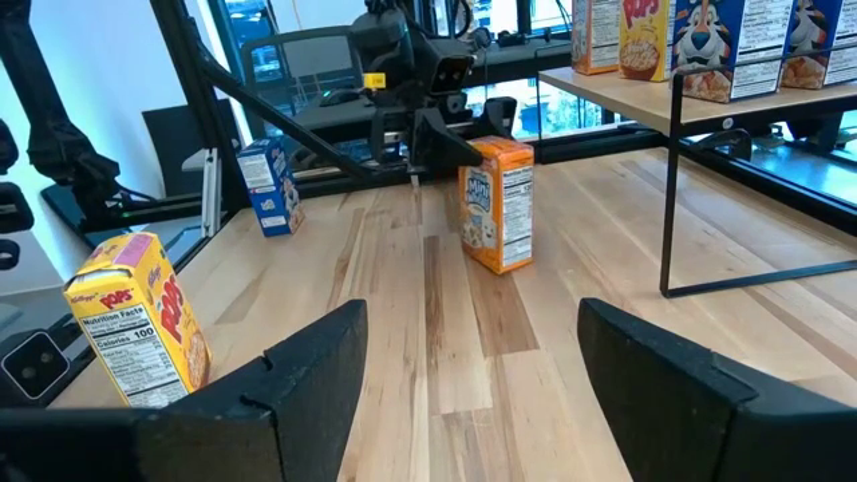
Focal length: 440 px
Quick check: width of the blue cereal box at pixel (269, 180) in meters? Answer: Maybe 0.064 m.
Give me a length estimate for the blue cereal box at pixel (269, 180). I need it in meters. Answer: Roughly 0.129 m at its longest.
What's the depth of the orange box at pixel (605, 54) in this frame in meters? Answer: It's 0.543 m away.
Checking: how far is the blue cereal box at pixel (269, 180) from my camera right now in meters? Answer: I'd estimate 0.575 m.
